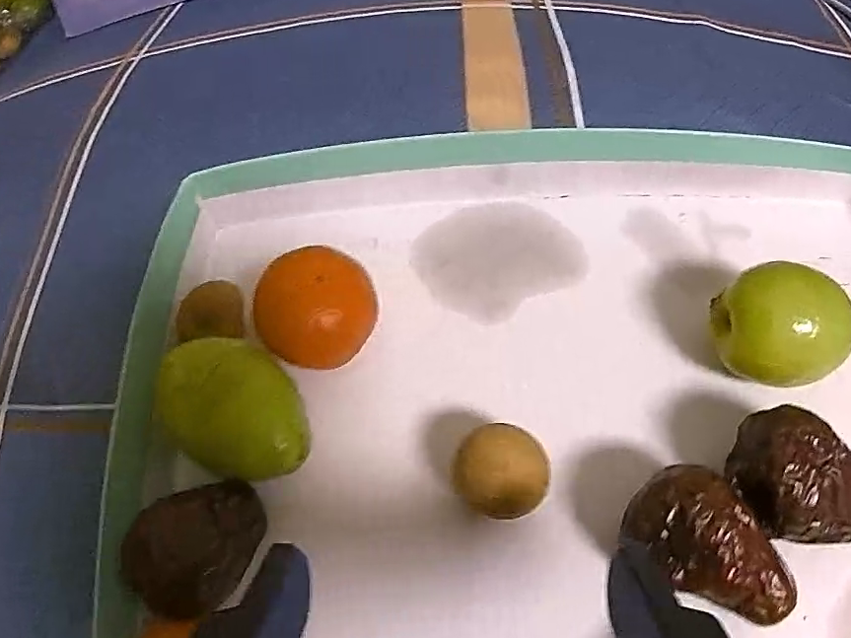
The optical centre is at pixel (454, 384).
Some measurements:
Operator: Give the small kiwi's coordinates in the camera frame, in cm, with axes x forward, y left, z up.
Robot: 15.8, -1.2, -1.8
